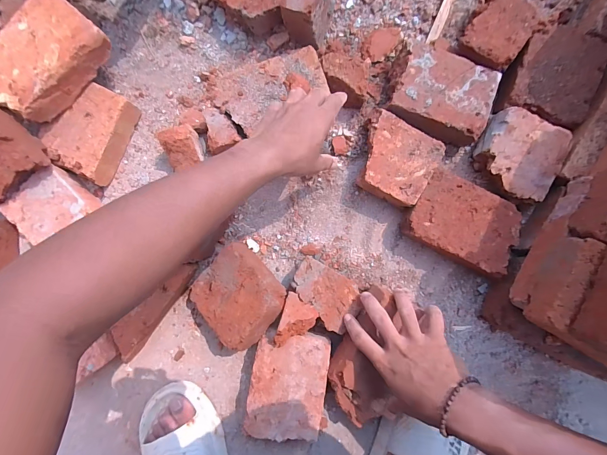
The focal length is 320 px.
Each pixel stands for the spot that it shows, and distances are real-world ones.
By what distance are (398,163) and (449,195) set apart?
0.085 meters

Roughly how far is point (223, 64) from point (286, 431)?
0.569 metres

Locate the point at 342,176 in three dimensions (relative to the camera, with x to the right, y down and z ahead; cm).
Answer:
(6.2, -8.2, 50.5)

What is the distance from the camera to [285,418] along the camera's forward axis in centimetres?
43.9

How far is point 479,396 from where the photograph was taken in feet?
1.033

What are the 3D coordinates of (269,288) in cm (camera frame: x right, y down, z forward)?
(-4.6, 8.1, 41.9)

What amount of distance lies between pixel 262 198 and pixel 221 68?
0.224 meters

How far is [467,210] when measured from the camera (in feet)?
1.475

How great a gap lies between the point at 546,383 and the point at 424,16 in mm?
590

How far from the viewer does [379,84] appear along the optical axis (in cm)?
49.5

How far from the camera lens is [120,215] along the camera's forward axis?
0.755 ft

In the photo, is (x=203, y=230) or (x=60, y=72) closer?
(x=203, y=230)

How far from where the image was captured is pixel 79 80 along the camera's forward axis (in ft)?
1.487

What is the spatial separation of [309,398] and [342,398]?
4.6 centimetres

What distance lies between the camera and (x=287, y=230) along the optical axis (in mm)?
506

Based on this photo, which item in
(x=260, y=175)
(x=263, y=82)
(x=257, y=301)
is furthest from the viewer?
(x=263, y=82)

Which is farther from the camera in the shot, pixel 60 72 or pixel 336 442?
pixel 336 442

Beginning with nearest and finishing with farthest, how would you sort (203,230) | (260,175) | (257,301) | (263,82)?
(203,230), (260,175), (257,301), (263,82)

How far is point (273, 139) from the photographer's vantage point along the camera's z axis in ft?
1.121

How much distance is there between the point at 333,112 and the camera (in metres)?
0.385

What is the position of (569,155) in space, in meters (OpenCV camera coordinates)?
(0.364, -0.099, 0.442)

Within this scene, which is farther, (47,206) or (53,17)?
(47,206)

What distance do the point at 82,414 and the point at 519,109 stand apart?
802mm
